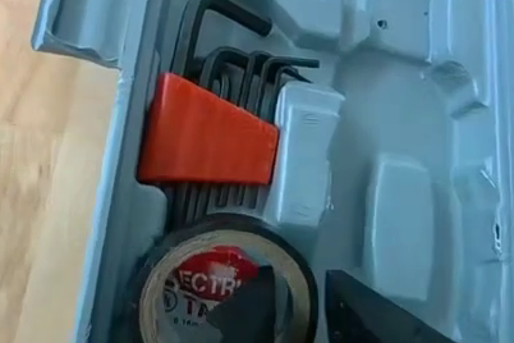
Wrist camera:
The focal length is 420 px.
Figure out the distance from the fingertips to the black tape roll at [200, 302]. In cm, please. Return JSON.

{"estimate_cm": 2.7}

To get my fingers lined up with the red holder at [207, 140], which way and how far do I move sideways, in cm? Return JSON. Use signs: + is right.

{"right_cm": -2.3}

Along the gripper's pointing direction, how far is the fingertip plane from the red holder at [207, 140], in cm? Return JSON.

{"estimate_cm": 0.6}

